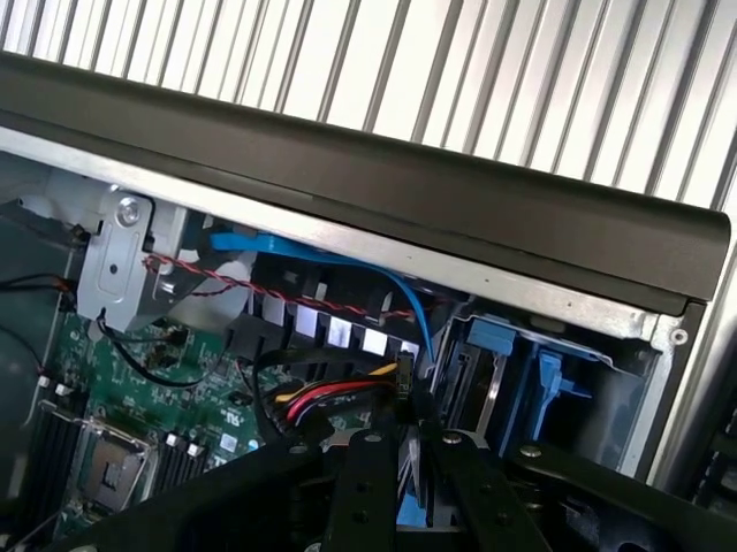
### Work out how far the green motherboard located at <138, 390> is from the camera's viewpoint. Measure in mm.
About 382 millimeters.

### In terms of depth, which comes first from the camera: point <253, 262> or point <349, 75>?
Looks like point <253, 262>.

### Not the pixel distance, the real one: how far is the green motherboard located at <138, 390> from the ribbed aluminium counter located at <462, 70> (mm)?
Estimated: 367 millimeters.

### Quick one: depth of point <639, 102> (mm)?
Looks like 305 millimeters.

### Report the depth value at the ribbed aluminium counter located at <462, 70>. Measure in mm.
335 millimeters from the camera.

### Of point <184, 25> and point <681, 148>, which one is farther from the camera?
Farther: point <184, 25>

### how far away is point <639, 102> from point <184, 25>
Measure in mm.
approx 374 millimeters

